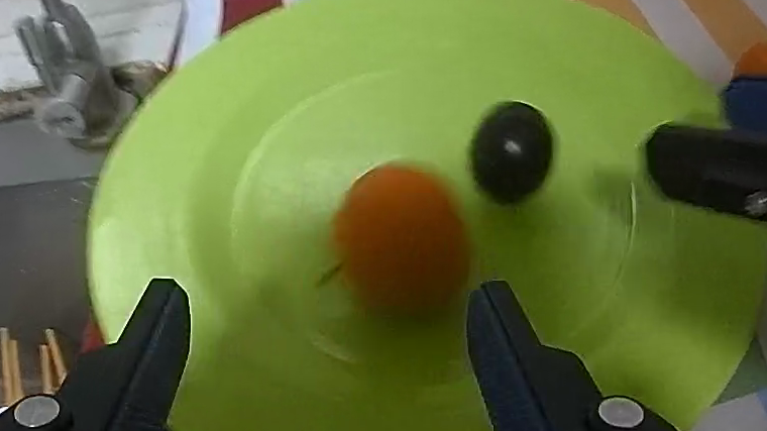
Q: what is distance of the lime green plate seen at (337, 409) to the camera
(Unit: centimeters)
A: Around 14.5 centimeters
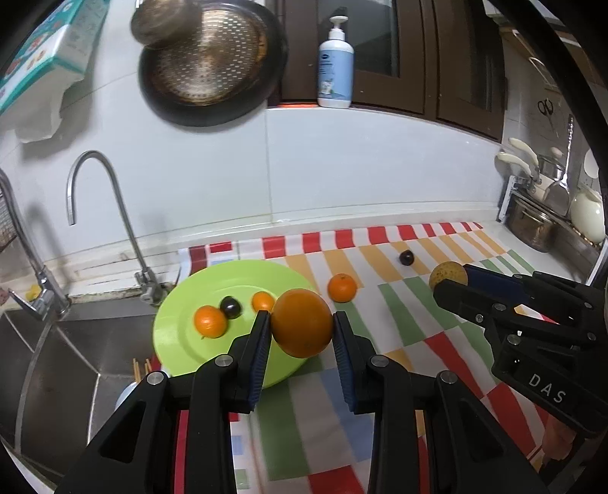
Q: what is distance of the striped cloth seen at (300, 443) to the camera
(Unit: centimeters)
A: Around 16.4 centimeters
